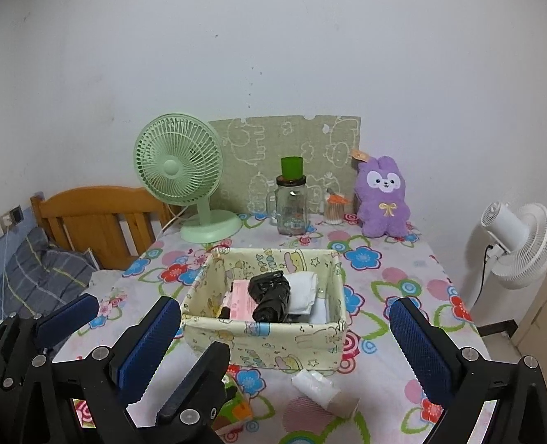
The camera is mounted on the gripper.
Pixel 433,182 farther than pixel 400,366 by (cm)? 37.6
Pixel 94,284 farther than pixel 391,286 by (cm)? 22.4
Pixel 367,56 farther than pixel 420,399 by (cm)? 31.4
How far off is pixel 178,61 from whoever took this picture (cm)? 59.3
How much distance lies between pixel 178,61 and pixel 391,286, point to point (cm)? 78.5
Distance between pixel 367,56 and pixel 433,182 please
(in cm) 41.1
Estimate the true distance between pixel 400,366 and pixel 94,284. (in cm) 83.0
